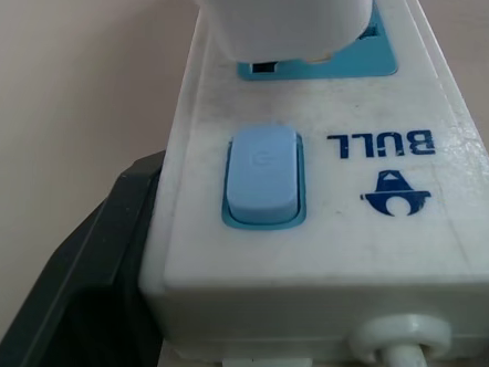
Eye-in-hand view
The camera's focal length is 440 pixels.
To get to the long white power strip in this view, which way must the blue switch slide, left or right?
right
In the image, to move the blue switch to the long white power strip, is the direction down or up?
down
Given a 0.026 meters finger opening, is the blue switch narrow enough? True or false?
true
